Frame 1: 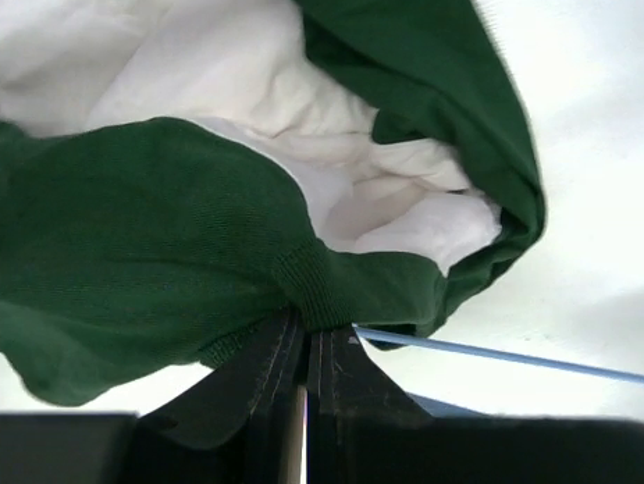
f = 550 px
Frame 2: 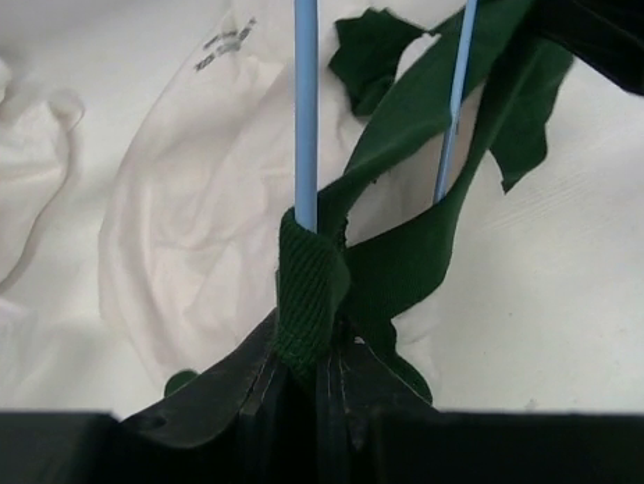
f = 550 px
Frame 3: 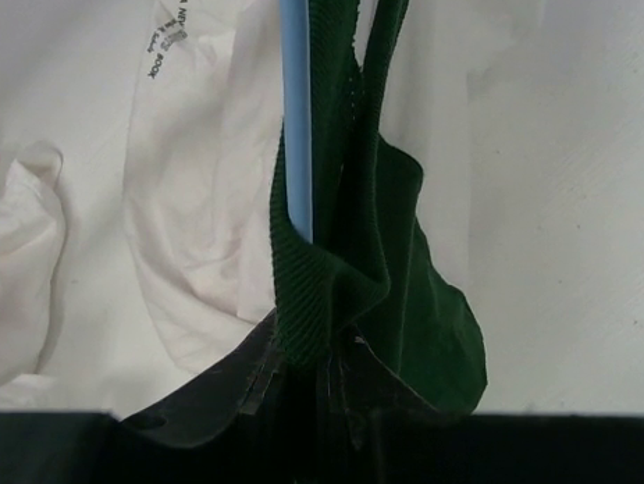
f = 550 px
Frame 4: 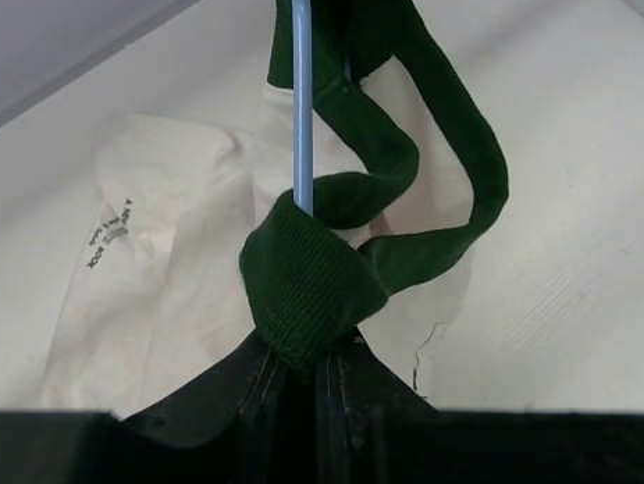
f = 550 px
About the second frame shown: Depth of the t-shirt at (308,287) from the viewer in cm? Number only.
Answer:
10.7
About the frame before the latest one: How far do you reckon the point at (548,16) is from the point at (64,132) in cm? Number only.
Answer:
39.6
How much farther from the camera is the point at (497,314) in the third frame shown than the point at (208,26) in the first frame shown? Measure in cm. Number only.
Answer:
5.3
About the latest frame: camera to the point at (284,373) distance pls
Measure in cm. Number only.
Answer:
10.0
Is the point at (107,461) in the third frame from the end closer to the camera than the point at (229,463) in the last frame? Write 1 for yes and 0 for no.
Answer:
1
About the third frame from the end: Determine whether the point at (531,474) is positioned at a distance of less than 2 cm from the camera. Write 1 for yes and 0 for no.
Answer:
0
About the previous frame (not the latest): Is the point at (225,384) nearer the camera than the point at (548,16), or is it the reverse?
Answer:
point at (225,384)
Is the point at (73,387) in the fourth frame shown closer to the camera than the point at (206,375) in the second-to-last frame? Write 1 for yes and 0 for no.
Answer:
0
